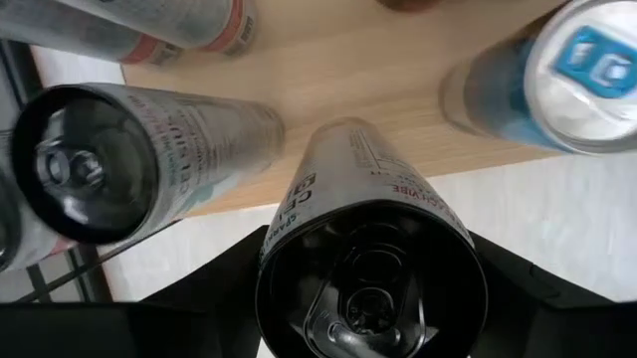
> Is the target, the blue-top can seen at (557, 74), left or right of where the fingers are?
right
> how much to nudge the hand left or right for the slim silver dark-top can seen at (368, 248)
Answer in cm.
right 0.1 cm
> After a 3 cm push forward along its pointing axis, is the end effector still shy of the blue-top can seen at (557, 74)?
no
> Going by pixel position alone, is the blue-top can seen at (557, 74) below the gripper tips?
no
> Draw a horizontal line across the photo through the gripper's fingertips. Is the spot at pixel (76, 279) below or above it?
below
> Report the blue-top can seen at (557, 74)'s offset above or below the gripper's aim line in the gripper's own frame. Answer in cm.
up 5.3 cm
